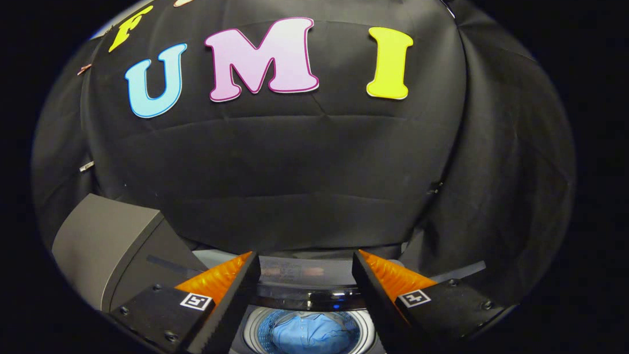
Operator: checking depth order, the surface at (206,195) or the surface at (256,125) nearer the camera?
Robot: The surface at (256,125)
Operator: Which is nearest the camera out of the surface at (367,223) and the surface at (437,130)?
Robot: The surface at (437,130)
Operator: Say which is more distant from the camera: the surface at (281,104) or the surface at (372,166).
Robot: The surface at (372,166)
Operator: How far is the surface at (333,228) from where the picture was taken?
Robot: 842 mm
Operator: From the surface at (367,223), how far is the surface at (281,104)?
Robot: 689 mm
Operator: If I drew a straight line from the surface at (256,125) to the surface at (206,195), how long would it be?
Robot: 415 mm
